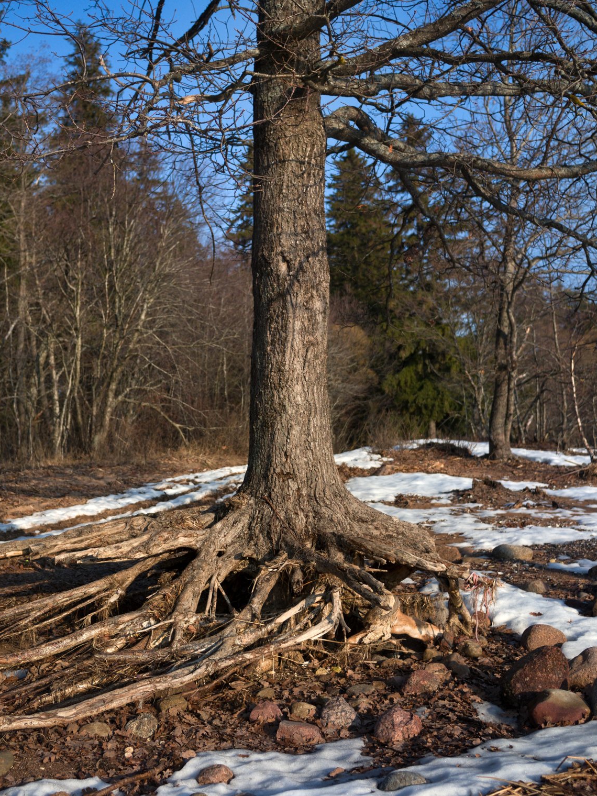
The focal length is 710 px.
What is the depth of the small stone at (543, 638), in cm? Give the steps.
Endpoints: (521, 644), (565, 635)
Actual span ~ 28.7 cm
Span in the image = sqrt((565 - 521)**2 + (644 - 635)**2) = 45 px
Depth = focal length * actual span / span in the image = 710 * 28.7 / 45 = 452.8 cm
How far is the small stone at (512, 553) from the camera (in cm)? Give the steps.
Endpoints: (491, 551), (533, 553)
Actual span ~ 39.0 cm
Span in the image = sqrt((533 - 491)**2 + (553 - 551)**2) = 42 px
Depth = focal length * actual span / span in the image = 710 * 39.0 / 42 = 659.3 cm
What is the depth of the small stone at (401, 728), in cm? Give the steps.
Endpoints: (379, 717), (417, 735)
Actual span ~ 20.2 cm
Span in the image = sqrt((417 - 379)**2 + (735 - 717)**2) = 42 px
Depth = focal length * actual span / span in the image = 710 * 20.2 / 42 = 341.5 cm
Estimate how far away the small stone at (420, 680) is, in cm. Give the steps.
Endpoints: (404, 683), (442, 683)
Actual span ~ 21.4 cm
Span in the image = 442 - 404 = 38 px
Depth = focal length * actual span / span in the image = 710 * 21.4 / 38 = 399.8 cm
